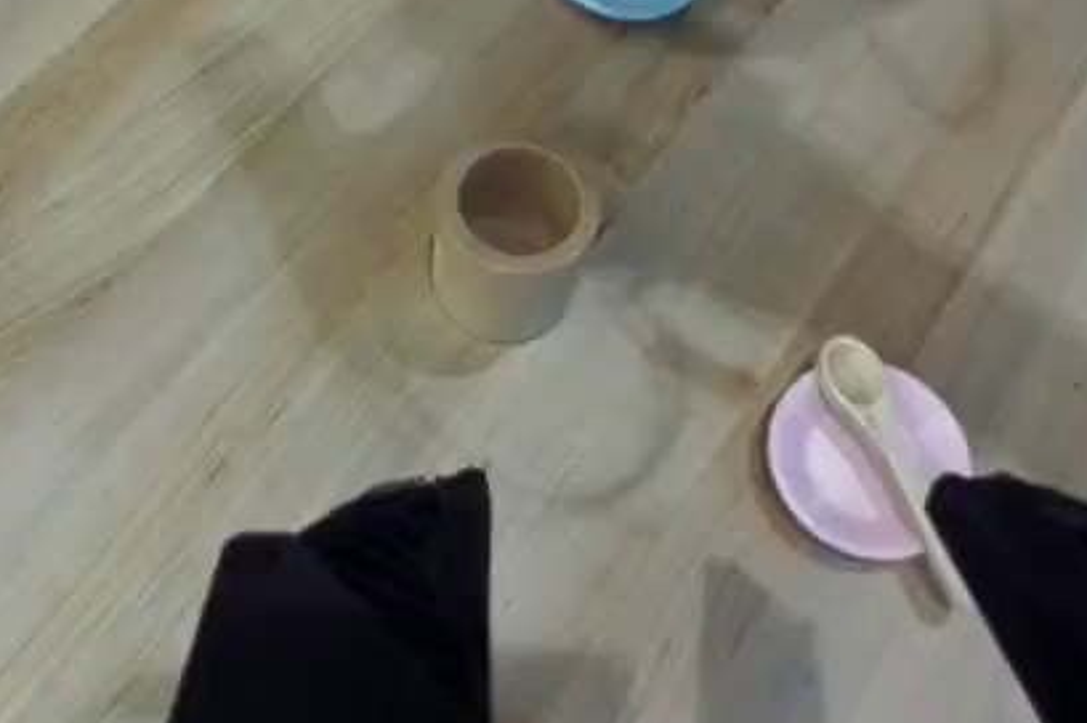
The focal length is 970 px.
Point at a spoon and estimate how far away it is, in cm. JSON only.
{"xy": [851, 365], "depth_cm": 37.5}
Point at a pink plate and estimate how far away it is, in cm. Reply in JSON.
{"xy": [827, 482], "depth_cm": 37.2}
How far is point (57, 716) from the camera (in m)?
0.323
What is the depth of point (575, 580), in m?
0.354
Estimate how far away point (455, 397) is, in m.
0.374
